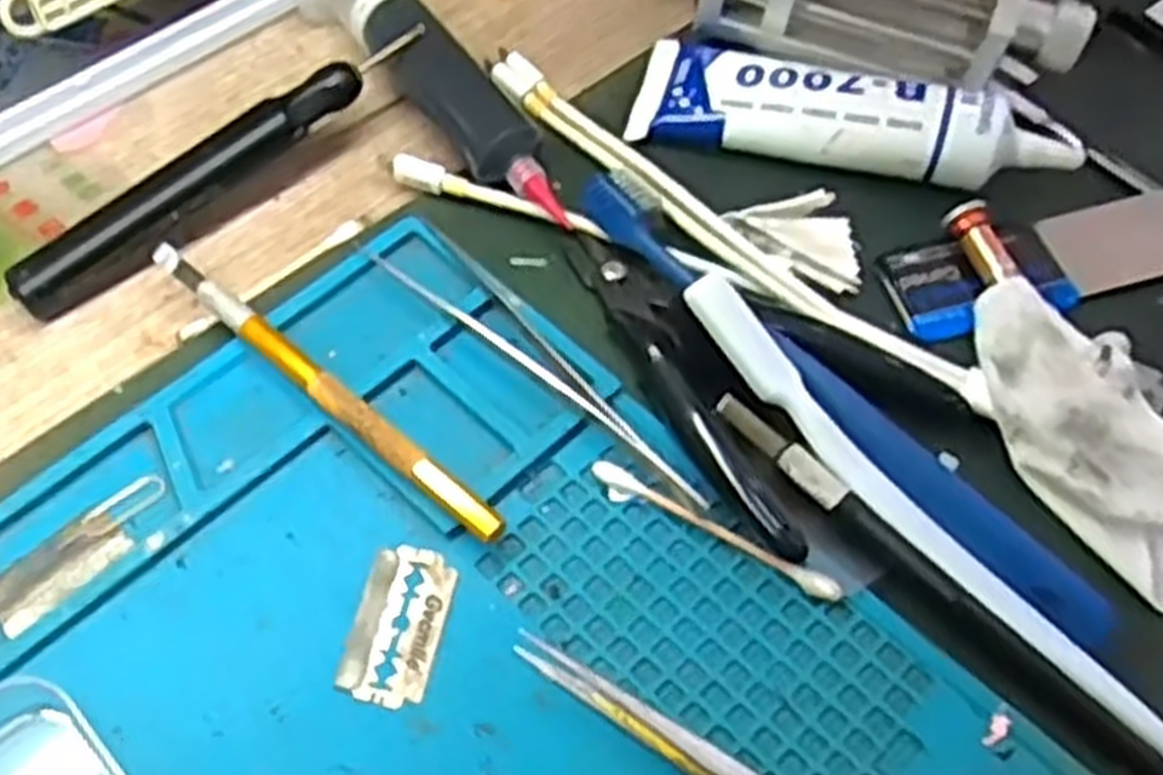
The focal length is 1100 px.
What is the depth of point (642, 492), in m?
0.292
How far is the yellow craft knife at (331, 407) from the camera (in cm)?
30.9
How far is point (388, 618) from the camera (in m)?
0.278
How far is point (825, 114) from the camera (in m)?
0.341
